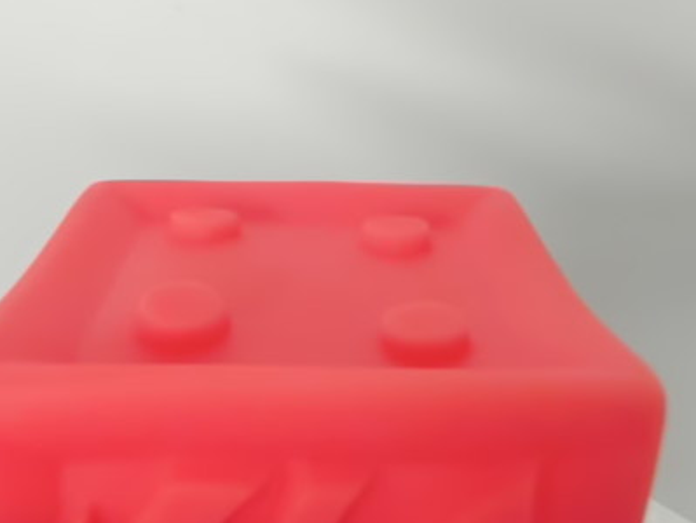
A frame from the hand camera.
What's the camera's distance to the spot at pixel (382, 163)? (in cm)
25.8
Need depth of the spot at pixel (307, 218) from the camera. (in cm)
9.9
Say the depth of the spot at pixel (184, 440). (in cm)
6.8
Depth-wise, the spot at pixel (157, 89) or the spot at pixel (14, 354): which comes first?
spot at pixel (14, 354)
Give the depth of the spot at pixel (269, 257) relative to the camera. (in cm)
8.9
